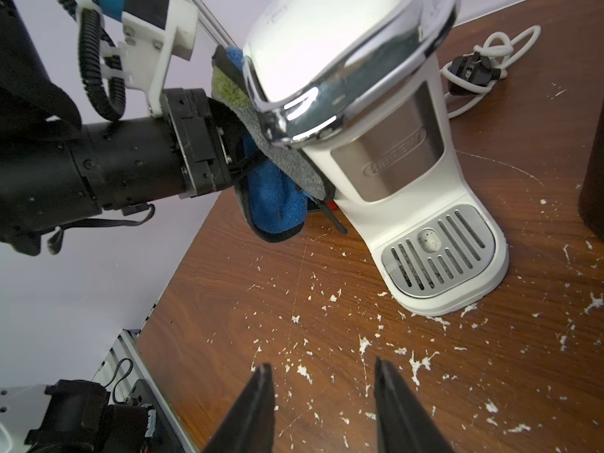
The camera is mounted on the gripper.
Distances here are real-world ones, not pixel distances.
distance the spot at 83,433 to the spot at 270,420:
40.0 cm.
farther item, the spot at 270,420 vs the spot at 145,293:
The spot at 145,293.
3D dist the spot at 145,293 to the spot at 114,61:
63.2 cm.
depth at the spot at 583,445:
16.3 cm.
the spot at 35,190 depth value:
16.3 cm.
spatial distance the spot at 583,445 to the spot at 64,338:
83.6 cm.
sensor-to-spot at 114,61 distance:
19.0 cm.
